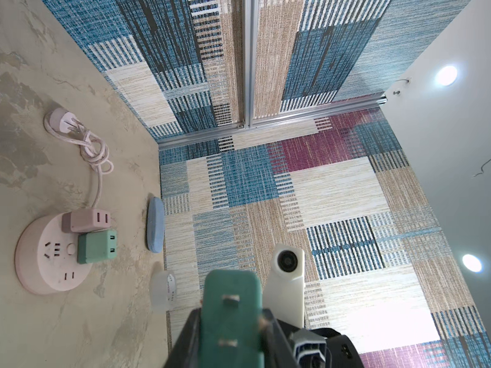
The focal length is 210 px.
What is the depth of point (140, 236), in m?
0.564
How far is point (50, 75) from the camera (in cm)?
34.8
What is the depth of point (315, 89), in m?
0.733
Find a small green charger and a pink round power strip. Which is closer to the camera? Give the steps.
Small green charger: at (96, 249), depth ≈ 30.5 cm
Pink round power strip: at (49, 271), depth ≈ 25.8 cm
Depths: 25.8 < 30.5
Closer to the camera: pink round power strip
